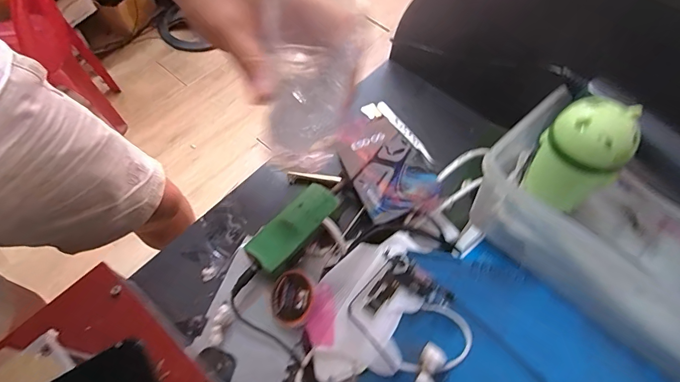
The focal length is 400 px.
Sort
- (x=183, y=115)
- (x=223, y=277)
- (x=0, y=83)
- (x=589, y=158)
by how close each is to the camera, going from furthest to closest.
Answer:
(x=183, y=115)
(x=0, y=83)
(x=223, y=277)
(x=589, y=158)

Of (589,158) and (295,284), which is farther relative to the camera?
(295,284)

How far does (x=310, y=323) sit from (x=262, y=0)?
26.1 centimetres

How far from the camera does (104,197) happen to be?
57.5 centimetres

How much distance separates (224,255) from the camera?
0.40 metres

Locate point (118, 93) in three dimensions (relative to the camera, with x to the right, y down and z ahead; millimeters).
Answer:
(-830, -364, 1487)

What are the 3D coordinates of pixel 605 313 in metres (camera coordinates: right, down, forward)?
(0.202, 0.093, 0.301)

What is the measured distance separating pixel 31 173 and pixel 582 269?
0.60 meters

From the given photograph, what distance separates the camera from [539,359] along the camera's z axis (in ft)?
0.94

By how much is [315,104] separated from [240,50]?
7.0 cm

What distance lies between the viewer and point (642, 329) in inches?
11.42

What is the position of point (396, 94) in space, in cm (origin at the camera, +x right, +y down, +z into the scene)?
(7.3, -12.4, 51.0)

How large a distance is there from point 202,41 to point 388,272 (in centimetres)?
159.3

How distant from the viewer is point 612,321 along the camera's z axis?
0.980 ft

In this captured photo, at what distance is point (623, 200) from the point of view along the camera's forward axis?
1.127 ft

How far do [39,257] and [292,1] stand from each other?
1.30 meters

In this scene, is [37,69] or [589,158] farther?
[37,69]

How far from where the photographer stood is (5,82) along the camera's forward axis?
0.45 m

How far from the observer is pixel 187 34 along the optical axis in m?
1.64

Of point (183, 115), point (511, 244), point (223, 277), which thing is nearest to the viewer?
point (511, 244)

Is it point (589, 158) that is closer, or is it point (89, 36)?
point (589, 158)

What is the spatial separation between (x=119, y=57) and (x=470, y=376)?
1.75 metres

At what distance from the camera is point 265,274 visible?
383mm
